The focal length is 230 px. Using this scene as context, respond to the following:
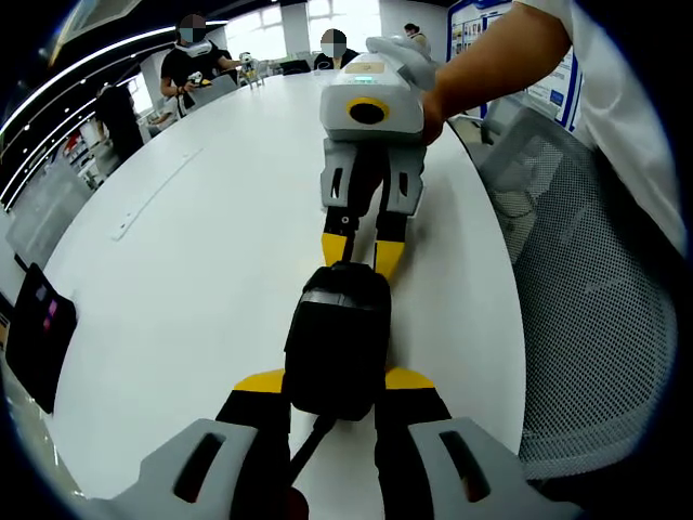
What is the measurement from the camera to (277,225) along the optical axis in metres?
0.252

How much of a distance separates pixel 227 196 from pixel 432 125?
280 millimetres

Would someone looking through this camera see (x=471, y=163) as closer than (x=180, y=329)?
No

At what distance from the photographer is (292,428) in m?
0.131

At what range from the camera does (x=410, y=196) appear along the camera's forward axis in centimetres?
17.1

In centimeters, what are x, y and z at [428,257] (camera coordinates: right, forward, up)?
(8.8, 21.7, 0.6)

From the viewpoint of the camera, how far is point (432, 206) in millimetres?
262

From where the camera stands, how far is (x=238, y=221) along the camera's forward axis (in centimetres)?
26.2

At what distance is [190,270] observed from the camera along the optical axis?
0.724 ft

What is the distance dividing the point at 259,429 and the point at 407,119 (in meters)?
0.182

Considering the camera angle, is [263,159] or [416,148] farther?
[263,159]

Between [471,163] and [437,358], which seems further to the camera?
[471,163]

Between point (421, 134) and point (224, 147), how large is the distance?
0.450 metres

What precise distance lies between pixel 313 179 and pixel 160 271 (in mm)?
240

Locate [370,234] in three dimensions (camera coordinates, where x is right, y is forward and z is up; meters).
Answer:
(0.032, 0.239, 0.030)

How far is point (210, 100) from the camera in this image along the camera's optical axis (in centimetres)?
105.1

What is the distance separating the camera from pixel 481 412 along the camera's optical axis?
0.423ft
